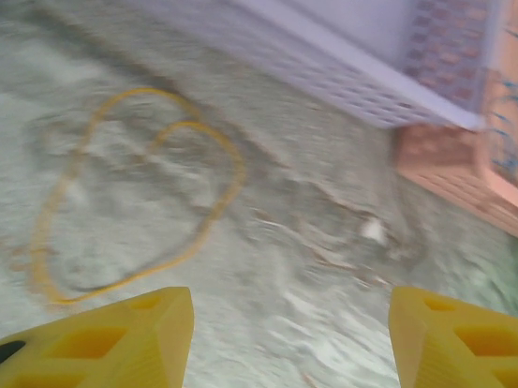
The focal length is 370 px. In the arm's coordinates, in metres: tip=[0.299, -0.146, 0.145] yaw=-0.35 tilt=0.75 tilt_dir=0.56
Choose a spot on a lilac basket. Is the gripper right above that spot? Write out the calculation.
Lilac basket: at (381, 30)
Going straight down, the gripper lands at: (175, 255)
Error right in the image ≈ 0.152 m
Error up in the image ≈ 0.167 m
Image right, in the arm's axes = (cos(yaw), sin(yaw)) = (cos(-0.35), sin(-0.35)) = (0.939, -0.343)
Image up, in the arm's axes = (-sin(yaw), cos(yaw)) = (0.343, 0.939)
Move = error right × image right + error up × image up = 0.152 × (0.939, -0.343) + 0.167 × (0.343, 0.939) = (0.200, 0.105) m
Target = tip + move = (0.299, -0.146) + (0.200, 0.105) = (0.499, -0.041) m
Distance to move = √(0.200² + 0.105²) = 0.226 m
Lined up (within 0.02 m)? 0.226 ≥ 0.02, so no
